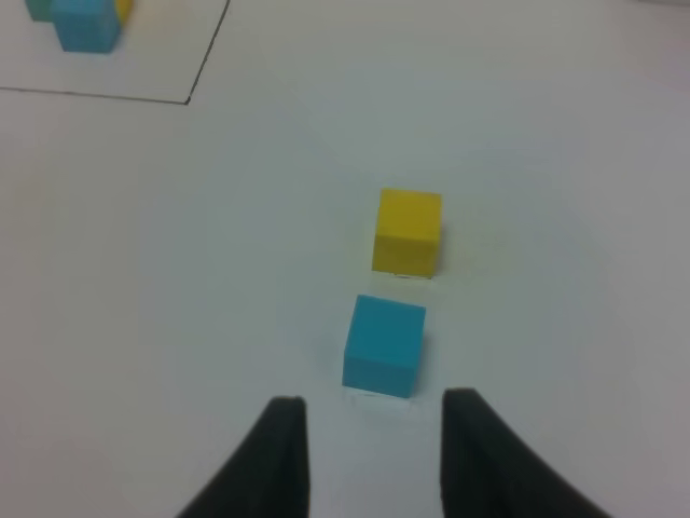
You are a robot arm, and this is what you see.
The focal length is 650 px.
blue cube visible? Answer: yes
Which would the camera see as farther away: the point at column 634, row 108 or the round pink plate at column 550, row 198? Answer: There isn't a round pink plate in this view.
how much further is the point at column 451, row 63 than the point at column 642, row 221 from the cam Answer: approximately 10.8 centimeters
